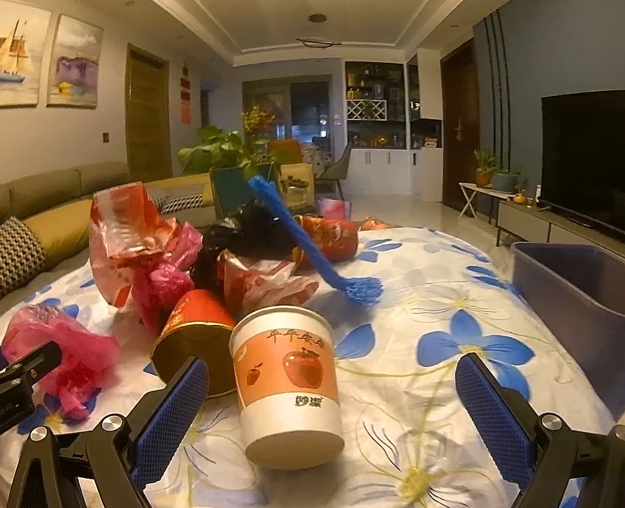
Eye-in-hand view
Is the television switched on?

No, its screen is dark.

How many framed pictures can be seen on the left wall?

There are two framed pictures on the left wall.

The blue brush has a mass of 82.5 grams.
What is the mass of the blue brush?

82.5 grams

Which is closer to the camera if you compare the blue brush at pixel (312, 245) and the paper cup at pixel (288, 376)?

The paper cup

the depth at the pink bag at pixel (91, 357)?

0.190 meters

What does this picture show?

A gripper faces a table with a floral cloth, covered in cups, crumpled bags and a blue brush, in a living room with a sofa and a television.

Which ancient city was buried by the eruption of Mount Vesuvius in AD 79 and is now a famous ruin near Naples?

Pompeii

